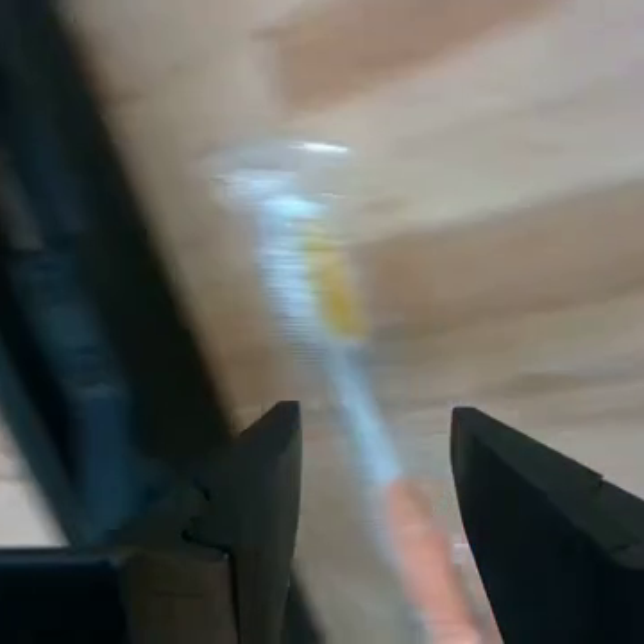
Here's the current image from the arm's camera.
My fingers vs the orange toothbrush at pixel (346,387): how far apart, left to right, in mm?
About 5 mm left, I think.
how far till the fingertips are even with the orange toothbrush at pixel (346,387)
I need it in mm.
25 mm.
